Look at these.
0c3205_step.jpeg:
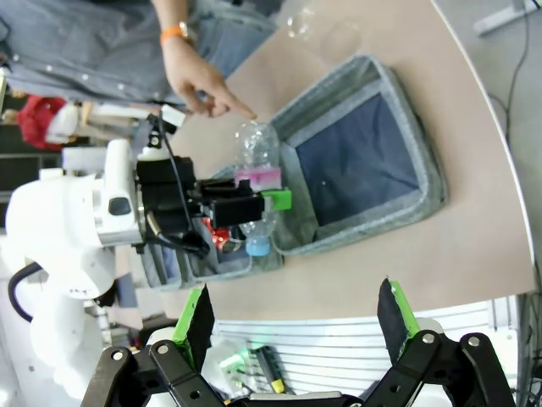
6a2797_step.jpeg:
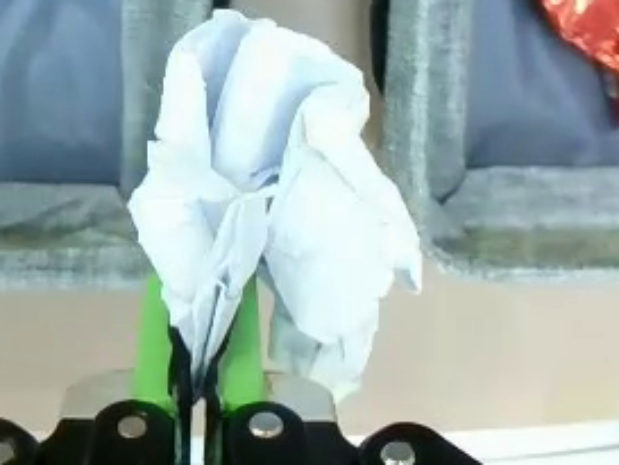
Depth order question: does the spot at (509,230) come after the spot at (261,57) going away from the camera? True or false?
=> true
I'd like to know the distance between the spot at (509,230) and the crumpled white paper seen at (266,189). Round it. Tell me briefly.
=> Best guess: 29 centimeters.
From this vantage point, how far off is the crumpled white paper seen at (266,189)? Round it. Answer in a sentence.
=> It's about 14 centimeters away.
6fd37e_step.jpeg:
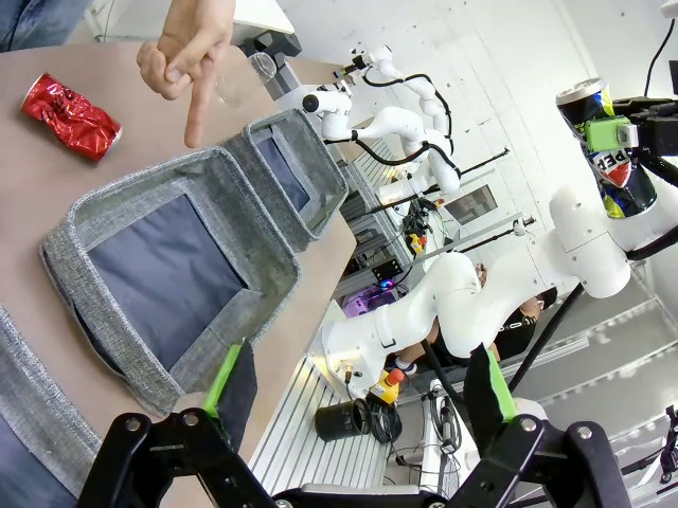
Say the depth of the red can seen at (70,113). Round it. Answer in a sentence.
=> It's 32 centimeters away.
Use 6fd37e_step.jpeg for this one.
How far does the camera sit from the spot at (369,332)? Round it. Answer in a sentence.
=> The spot at (369,332) sits about 87 centimeters away.
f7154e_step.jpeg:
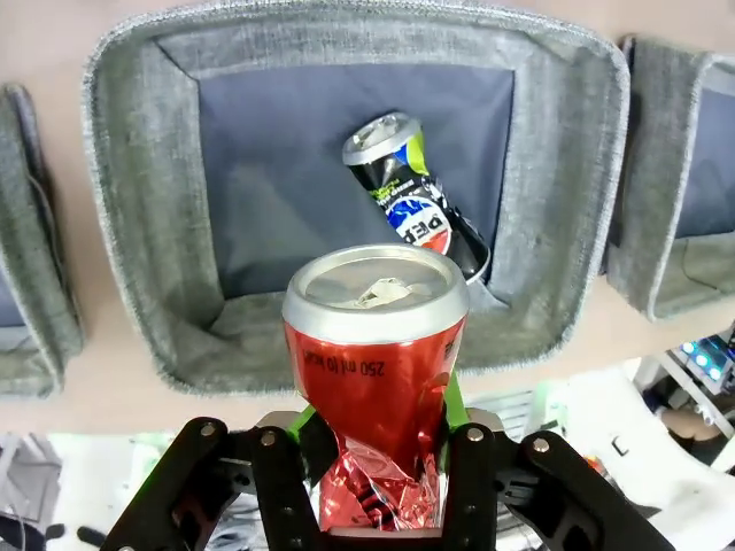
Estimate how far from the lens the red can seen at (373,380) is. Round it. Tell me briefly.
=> Close to 10 centimeters.
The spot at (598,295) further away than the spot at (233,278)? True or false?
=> true
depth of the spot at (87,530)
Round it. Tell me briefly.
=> About 37 centimeters.
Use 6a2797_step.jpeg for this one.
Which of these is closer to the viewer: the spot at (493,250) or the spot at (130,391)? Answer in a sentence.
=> The spot at (130,391) is closest.
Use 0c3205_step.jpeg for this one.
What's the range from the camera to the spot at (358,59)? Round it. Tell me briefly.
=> 38 centimeters from the camera.
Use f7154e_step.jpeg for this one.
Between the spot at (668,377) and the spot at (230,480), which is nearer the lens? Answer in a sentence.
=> The spot at (230,480) is closer.
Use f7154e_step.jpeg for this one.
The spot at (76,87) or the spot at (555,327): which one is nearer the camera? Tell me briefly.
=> Going with the spot at (76,87).
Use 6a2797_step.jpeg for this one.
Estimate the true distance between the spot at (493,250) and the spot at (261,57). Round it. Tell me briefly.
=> Just about 26 centimeters.
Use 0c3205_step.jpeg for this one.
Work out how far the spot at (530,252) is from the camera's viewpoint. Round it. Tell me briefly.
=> Around 29 centimeters.
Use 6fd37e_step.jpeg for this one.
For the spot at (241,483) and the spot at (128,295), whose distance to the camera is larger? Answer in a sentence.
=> That's the spot at (128,295).
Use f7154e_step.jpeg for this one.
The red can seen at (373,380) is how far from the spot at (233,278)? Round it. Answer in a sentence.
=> That's roughly 21 centimeters.
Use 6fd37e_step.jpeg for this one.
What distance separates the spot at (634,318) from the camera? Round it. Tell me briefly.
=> Somewhere near 290 centimeters.
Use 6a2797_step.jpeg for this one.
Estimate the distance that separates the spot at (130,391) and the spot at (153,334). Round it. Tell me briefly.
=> ~1 centimeter
